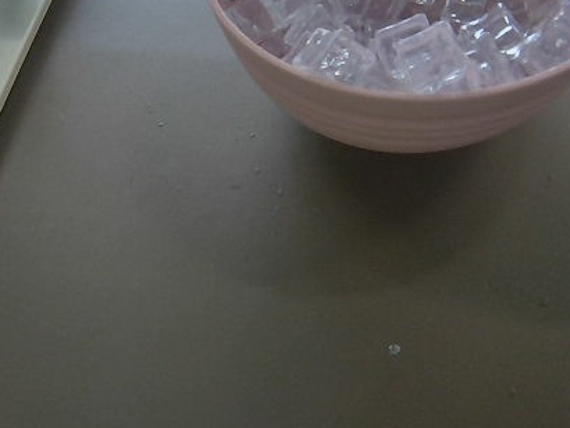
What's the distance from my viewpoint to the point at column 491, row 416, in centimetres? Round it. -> About 27 centimetres
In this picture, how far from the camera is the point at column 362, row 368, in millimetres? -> About 281 millimetres
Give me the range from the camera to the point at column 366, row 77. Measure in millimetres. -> About 290 millimetres
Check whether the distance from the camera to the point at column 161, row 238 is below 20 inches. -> Yep
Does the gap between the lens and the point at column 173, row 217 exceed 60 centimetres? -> Nope
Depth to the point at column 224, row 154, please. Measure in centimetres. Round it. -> About 34 centimetres
